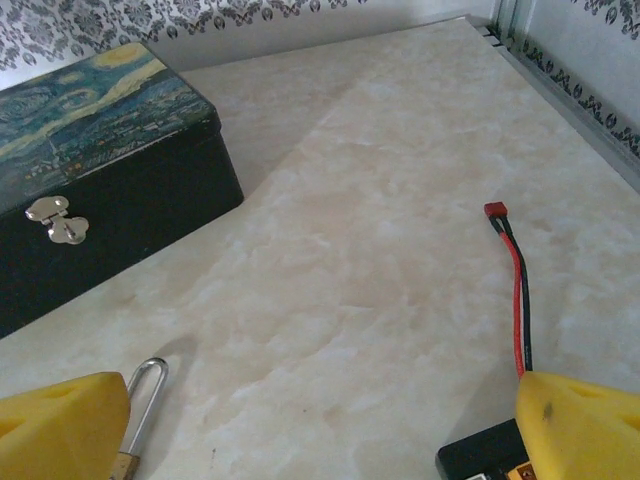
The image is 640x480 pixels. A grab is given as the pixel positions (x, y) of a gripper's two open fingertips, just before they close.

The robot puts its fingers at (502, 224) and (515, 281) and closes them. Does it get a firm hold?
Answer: No

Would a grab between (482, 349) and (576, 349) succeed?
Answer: No

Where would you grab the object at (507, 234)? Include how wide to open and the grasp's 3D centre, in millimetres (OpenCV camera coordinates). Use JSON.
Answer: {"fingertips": [[491, 274], [540, 275]], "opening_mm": 30, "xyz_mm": [126, 20, 253]}

